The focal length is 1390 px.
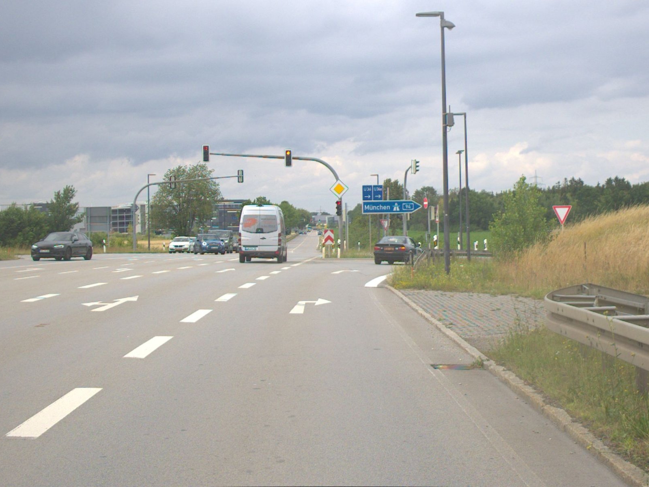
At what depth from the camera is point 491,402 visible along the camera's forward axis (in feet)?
41.6

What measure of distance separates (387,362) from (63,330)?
6.51 m

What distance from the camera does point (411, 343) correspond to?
19.2m

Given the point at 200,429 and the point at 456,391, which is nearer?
the point at 200,429

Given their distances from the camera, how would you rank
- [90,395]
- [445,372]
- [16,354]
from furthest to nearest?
[16,354] → [445,372] → [90,395]

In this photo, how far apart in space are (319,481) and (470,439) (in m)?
2.16

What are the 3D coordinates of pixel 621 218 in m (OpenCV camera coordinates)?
(11.06, -0.91, 51.73)

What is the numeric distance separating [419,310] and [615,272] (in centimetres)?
758

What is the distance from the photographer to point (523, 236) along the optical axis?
1806 inches

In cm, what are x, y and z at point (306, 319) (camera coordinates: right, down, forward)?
(-31, 131, 2401)

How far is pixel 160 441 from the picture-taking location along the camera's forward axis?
10.3 m

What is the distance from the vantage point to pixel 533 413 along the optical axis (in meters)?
12.0

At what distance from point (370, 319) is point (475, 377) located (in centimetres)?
920

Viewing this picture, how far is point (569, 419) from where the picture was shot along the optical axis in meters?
10.7

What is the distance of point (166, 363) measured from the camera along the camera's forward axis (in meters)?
16.0

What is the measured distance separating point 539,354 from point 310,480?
7.86 meters

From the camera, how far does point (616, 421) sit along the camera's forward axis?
384 inches

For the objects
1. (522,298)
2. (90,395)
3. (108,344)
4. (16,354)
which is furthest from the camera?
(522,298)

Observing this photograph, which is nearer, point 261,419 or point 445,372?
point 261,419

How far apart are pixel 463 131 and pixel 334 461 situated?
26771mm

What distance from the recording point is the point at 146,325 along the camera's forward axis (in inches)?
878

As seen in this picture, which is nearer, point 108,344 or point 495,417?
point 495,417

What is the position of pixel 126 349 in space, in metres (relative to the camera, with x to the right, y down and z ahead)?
(-2.56, 1.36, 17.96)
